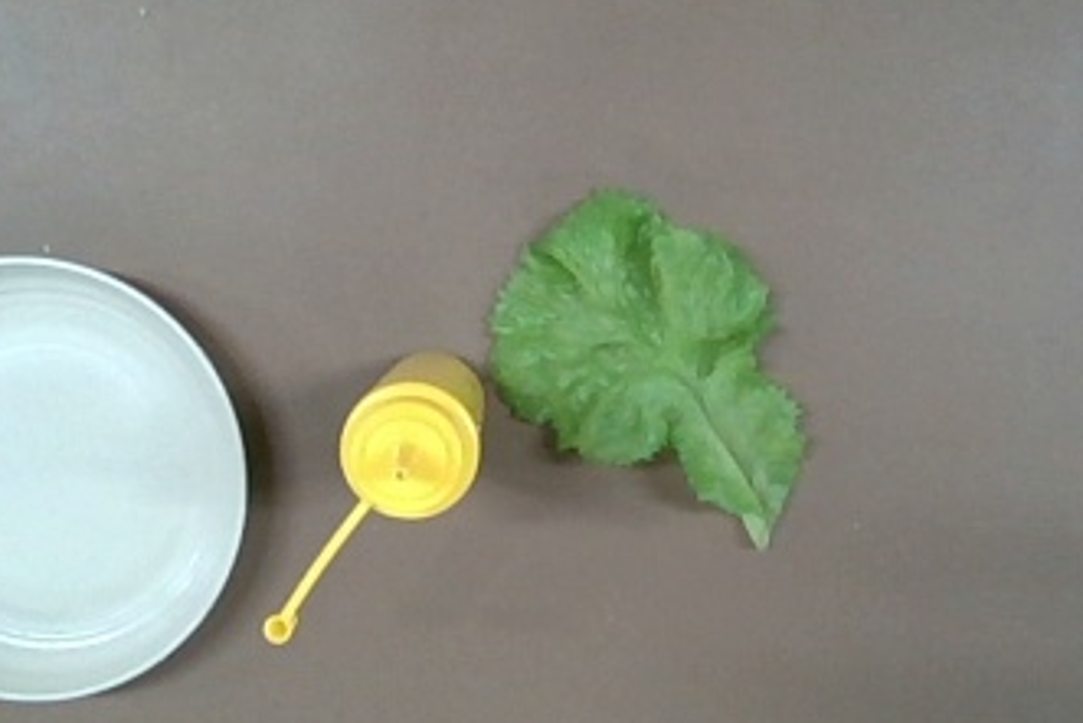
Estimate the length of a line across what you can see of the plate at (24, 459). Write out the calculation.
True span ≈ 19.7 cm
Edge pixels: (24, 260), (24, 698)
Span in pixels = 698 - 260 = 438 px
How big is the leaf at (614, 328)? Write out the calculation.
True span ≈ 14.4 cm
Edge pixels: (512, 276), (801, 423)
Span in pixels = √((801 - 512)² + (423 - 276)²) = 324 px
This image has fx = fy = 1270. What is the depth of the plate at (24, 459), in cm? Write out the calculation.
Distance from the camera = focal length × true span / span in pixels = 1270 × 19.7 / 438 = 57.1 cm
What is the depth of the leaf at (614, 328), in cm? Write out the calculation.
Distance from the camera = focal length × true span / span in pixels = 1270 × 14.4 / 324 = 56.4 cm
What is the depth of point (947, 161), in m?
0.563
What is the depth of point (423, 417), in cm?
42.8
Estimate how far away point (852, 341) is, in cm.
57.0
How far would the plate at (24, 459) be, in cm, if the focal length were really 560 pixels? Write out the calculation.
Distance from the camera = focal length × true span / span in pixels = 560 × 19.7 / 438 = 25.2 cm
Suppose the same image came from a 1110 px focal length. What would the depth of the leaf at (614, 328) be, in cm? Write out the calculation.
Distance from the camera = focal length × true span / span in pixels = 1110 × 14.4 / 324 = 49.3 cm
